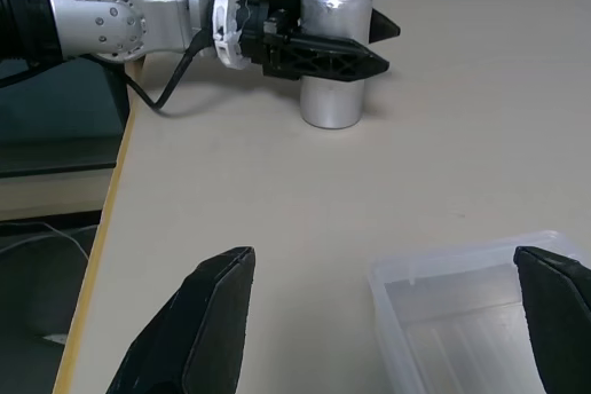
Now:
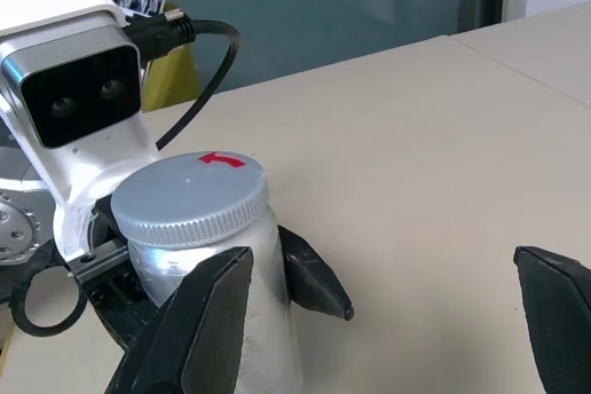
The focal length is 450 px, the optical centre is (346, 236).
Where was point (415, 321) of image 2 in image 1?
[526, 190]
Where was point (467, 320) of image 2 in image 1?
[578, 198]
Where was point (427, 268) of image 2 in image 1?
[536, 155]
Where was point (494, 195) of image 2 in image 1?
out of view
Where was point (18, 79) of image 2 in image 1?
out of view
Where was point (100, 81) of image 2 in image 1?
out of view
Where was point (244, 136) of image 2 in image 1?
hidden
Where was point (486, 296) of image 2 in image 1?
out of view
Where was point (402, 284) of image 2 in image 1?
[512, 162]
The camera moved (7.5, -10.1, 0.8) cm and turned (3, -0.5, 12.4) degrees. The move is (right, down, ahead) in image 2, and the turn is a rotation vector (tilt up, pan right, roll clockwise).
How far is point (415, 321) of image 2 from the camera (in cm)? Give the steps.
Same point in image 1: (526, 190)
Lens distortion: small
Corrected for the turn = (526, 190) rotated by (-3, 0.5, -12.4) degrees = (518, 176)
Parallax in y = 176 - 321 = -145 px
Pixels from centre = 176 - 236 = -60 px
Depth = (focal length · move down - pixels from centre · move ahead) / parallax = (450 · (-10.1) - (-60) · 0.8) / (-145) = (-4545 - (-48)) / (-145) = -4497 / (-145) = 31.0 cm
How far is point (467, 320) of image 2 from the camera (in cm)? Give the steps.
Same point in image 1: (578, 198)
Lens distortion: small
Corrected for the turn = (578, 198) rotated by (-3, 0.5, -12.4) degrees = (571, 172)
Parallax in y = 172 - 320 = -148 px
Pixels from centre = 172 - 236 = -64 px
Depth = (focal length · move down - pixels from centre · move ahead) / parallax = (450 · (-10.1) - (-64) · 0.8) / (-148) = (-4545 - (-51.2)) / (-148) = -4493.8 / (-148) = 30.4 cm
